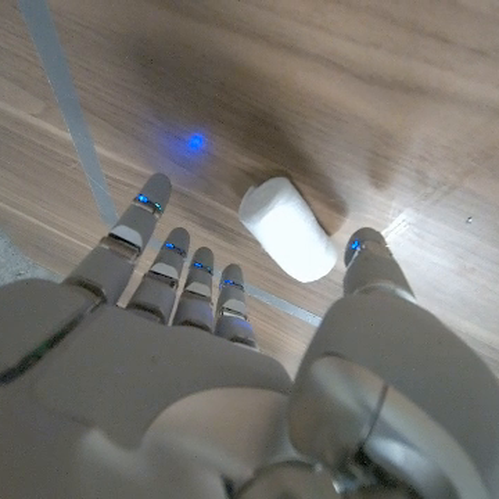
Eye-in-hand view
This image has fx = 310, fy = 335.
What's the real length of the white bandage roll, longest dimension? 6.1cm
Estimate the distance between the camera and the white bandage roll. 16.2cm
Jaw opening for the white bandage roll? 3.1cm
